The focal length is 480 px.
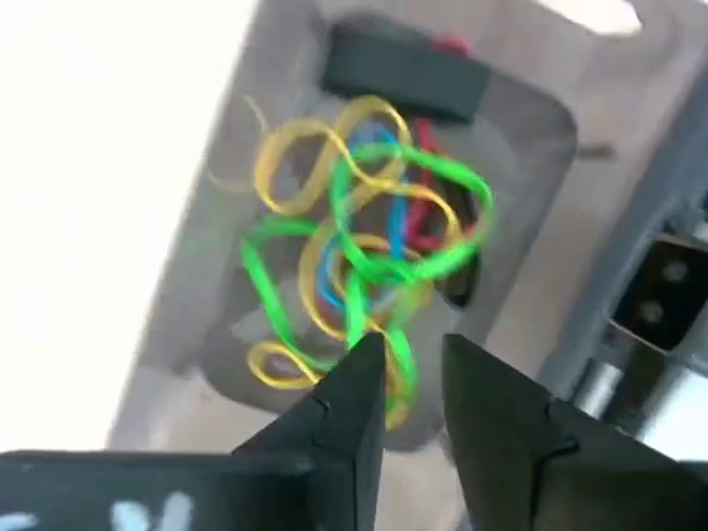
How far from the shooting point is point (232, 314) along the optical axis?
0.208 meters

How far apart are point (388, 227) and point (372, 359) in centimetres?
10.6

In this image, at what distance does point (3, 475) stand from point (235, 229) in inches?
6.68

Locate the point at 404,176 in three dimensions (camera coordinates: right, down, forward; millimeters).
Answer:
(19, -34, 183)

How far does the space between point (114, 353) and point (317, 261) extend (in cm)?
9.9

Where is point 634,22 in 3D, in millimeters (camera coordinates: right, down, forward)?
(116, -101, 197)

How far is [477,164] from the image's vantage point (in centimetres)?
20.3

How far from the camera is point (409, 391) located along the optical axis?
0.212 m

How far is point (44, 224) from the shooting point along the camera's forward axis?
7.65 inches

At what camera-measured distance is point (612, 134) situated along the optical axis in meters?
0.206

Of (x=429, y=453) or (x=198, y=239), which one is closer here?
(x=198, y=239)

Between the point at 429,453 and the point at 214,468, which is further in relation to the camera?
the point at 429,453

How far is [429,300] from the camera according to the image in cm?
20.3

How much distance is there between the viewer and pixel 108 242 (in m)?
0.198

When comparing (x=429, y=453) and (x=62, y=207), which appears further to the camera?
(x=429, y=453)

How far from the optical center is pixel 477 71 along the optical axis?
0.178 meters

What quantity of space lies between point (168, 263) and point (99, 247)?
1.13 inches
